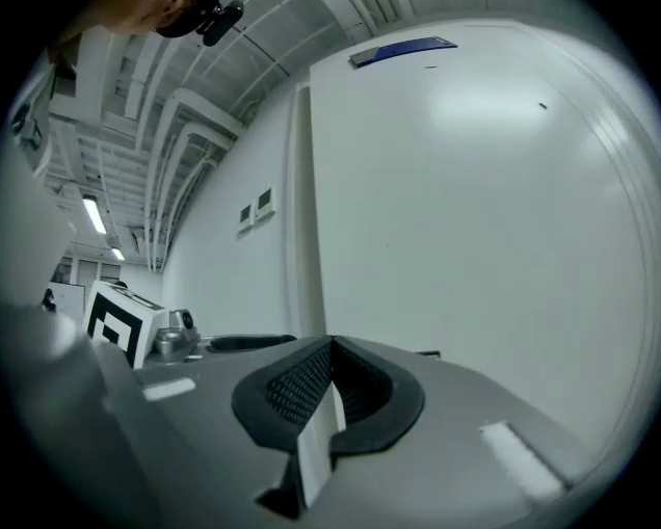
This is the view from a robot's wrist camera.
<question>Report the depth value at the spot at pixel 287,307.</question>
<answer>~12.6 inches</answer>
<question>The spot at pixel 384,195 is how far from the camera?</question>
<answer>~6.9 inches</answer>
<question>Estimate depth: the spot at pixel 427,214.</question>
<answer>~5.9 inches</answer>
<question>How far away does the spot at pixel 326,185 sit from the point where this was shot?</question>
<answer>~8.5 inches</answer>
